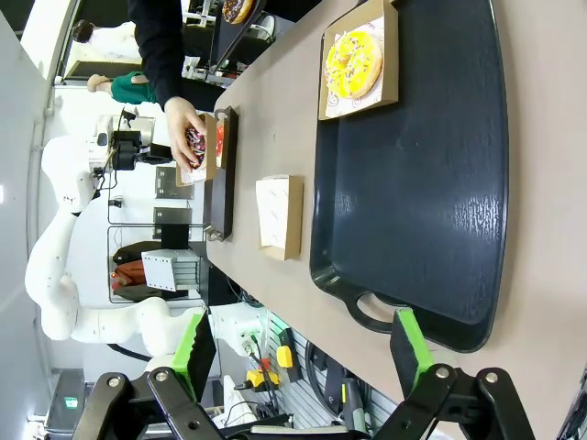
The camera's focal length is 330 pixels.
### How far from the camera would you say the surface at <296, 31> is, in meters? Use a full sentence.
In camera coordinates, the surface at <296, 31> has a depth of 0.587 m.

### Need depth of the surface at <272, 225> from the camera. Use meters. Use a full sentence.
From the viewpoint of this photo, the surface at <272, 225> is 0.641 m away.

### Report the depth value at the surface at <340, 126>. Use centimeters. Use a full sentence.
Along the camera's viewing axis, the surface at <340, 126> is 45.0 cm out.

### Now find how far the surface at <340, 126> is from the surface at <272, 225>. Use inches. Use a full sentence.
A straight line from the surface at <272, 225> to the surface at <340, 126> would be 10.2 in long.

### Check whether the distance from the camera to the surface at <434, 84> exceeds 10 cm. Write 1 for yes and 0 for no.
1

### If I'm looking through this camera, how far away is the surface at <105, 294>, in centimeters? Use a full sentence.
From where the picture was taken, the surface at <105, 294> is about 362.8 cm away.

